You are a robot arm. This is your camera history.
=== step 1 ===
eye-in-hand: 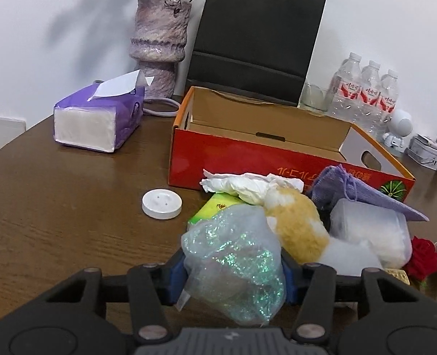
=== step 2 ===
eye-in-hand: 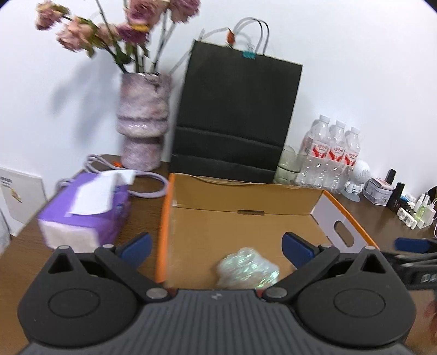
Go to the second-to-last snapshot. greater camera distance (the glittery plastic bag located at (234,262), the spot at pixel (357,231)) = The spot at pixel (357,231)
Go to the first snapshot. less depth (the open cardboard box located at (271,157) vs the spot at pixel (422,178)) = The open cardboard box located at (271,157)
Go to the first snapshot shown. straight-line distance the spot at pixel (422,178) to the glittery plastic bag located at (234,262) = 26.1 inches
